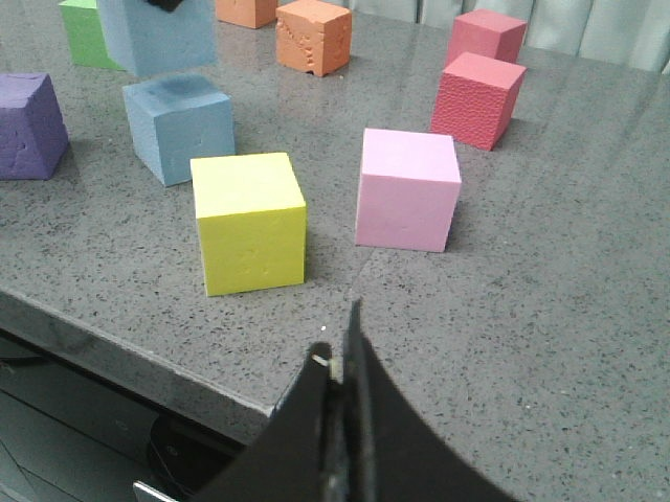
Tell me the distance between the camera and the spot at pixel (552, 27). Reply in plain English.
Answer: Somewhere near 683mm.
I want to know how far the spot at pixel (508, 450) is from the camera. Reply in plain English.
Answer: 251mm from the camera.
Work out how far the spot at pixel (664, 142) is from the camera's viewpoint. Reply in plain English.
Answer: 510mm, roughly.
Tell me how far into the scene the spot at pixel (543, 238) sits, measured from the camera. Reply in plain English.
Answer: Its depth is about 379mm.
